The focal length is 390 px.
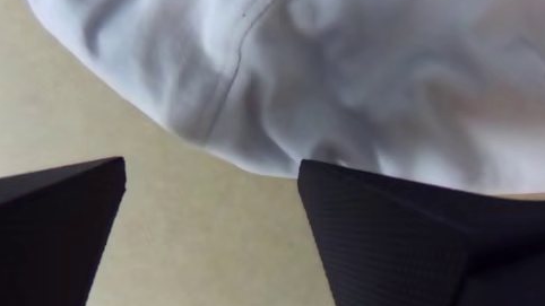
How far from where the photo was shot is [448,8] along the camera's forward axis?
0.376 feet

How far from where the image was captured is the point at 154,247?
0.142 m

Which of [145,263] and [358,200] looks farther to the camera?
[145,263]

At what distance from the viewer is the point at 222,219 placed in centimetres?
14.2

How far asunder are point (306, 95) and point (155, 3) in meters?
0.057

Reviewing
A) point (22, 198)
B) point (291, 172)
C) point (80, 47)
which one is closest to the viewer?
point (22, 198)

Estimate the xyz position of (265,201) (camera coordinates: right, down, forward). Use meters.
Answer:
(-0.002, 0.018, 0.143)

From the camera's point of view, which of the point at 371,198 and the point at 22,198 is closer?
the point at 22,198

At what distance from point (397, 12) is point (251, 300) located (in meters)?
0.118

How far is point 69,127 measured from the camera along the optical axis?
0.434ft

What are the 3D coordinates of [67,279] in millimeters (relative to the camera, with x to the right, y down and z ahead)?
(-46, 32, 79)

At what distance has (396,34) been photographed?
0.119 meters

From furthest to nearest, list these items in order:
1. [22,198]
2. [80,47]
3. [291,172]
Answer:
[291,172]
[80,47]
[22,198]

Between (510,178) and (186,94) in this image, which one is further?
(510,178)

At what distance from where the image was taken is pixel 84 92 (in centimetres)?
13.1

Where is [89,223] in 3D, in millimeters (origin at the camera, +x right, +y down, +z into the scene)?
(-45, 20, 90)

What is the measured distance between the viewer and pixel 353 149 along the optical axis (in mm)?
130

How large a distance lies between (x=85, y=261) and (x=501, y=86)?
5.71 inches

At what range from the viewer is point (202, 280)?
145 mm

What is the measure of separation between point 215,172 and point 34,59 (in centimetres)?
8.3

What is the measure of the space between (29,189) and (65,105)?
0.078m

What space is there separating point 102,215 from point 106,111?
50 millimetres

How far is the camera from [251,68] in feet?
0.382
